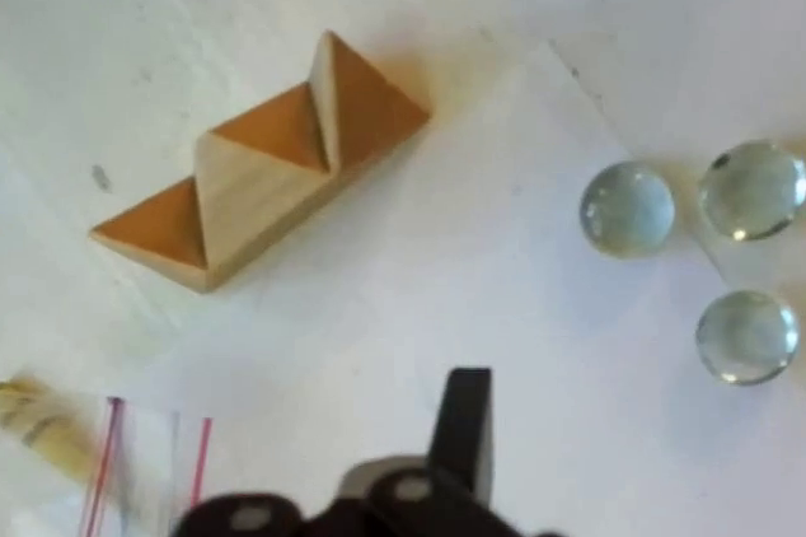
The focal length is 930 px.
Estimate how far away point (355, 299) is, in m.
0.195
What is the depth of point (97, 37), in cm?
18.8
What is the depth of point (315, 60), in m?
0.168
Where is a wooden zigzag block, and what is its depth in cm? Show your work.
Pixel: (265, 164)
Opposite edges: (150, 266), (384, 72)
Size in the image = √((384 − 150)² + (266 − 72)²) = 304 px
Actual size ≈ 5.9 cm
Depth = focal length × actual size / size in the image = 930 × 5.9 / 304 = 18.0 cm
